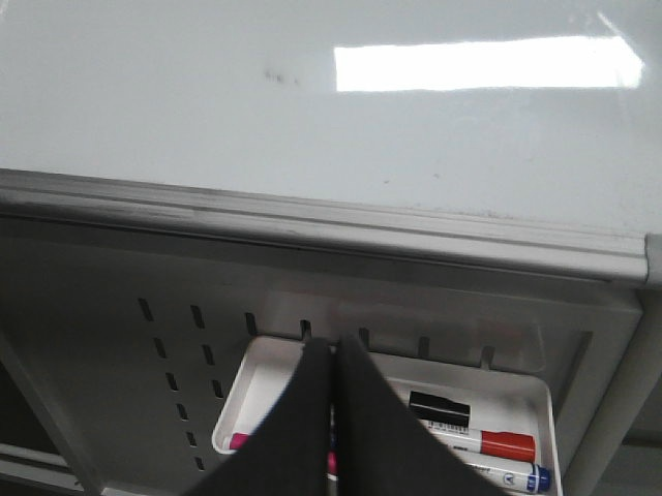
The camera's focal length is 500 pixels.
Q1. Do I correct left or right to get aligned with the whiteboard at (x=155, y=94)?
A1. left

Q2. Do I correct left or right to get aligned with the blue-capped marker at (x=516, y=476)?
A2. right

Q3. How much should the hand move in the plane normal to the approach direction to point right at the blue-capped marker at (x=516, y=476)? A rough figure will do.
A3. 11 cm right; 16 cm down

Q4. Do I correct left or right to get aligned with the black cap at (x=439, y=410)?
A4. right

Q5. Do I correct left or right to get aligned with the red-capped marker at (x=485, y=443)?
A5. right

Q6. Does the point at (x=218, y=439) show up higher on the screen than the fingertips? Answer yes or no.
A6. no

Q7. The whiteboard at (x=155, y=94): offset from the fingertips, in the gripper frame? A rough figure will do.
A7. 9 cm left; 5 cm up; 16 cm forward

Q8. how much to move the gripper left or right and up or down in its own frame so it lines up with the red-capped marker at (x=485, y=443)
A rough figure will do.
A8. 9 cm right; 15 cm down

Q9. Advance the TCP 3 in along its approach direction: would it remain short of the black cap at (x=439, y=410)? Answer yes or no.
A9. yes

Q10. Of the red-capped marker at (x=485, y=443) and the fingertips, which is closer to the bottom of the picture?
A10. the red-capped marker at (x=485, y=443)

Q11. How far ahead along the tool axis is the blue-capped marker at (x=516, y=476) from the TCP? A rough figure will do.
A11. 13 cm

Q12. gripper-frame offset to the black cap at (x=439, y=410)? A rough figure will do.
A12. 7 cm right; 15 cm down; 17 cm forward

